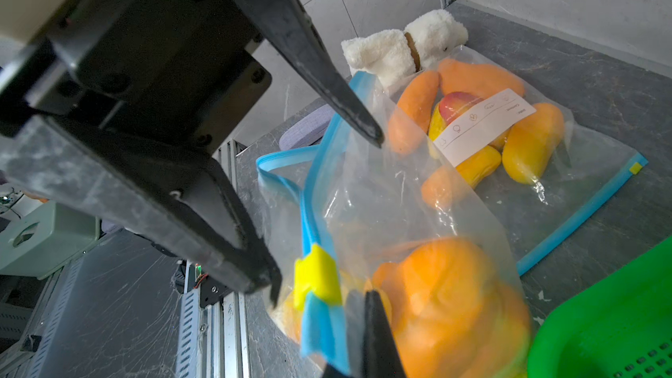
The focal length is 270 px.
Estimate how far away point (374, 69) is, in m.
0.548
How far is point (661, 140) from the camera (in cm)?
33.2
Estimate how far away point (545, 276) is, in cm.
30.0
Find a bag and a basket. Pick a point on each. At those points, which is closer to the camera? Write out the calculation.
Bag: pixel (569, 166), depth: about 33.5 cm
Basket: pixel (667, 325), depth: about 23.1 cm
Depths: 23.1 < 33.5
Closer: basket
